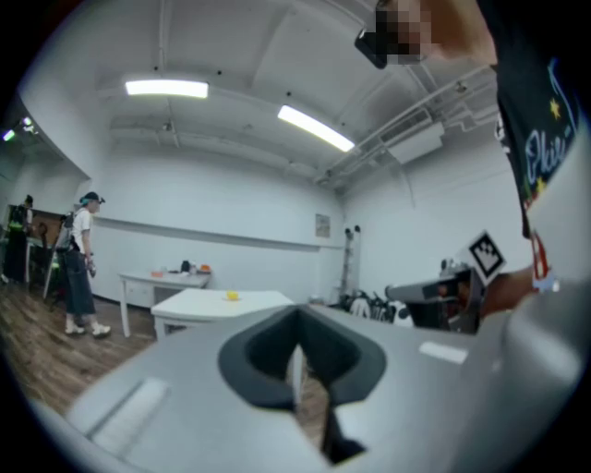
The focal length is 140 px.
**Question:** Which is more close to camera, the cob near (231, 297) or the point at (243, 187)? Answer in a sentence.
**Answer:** Of the cob near (231, 297) and the point at (243, 187), the lower depth value goes to the cob near (231, 297).

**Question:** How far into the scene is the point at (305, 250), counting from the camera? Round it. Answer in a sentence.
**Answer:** The camera is separated from the point at (305, 250) by 304 cm.

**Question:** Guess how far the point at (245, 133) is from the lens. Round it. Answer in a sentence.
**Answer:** The point at (245, 133) is at a depth of 214 cm.

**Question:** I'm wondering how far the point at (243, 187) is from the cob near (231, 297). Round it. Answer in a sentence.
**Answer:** The cob near (231, 297) and the point at (243, 187) are 217 cm apart.

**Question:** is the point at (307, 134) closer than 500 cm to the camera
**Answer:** yes

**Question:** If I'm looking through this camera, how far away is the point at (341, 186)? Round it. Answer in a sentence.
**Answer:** In camera coordinates, the point at (341, 186) has a depth of 349 cm.

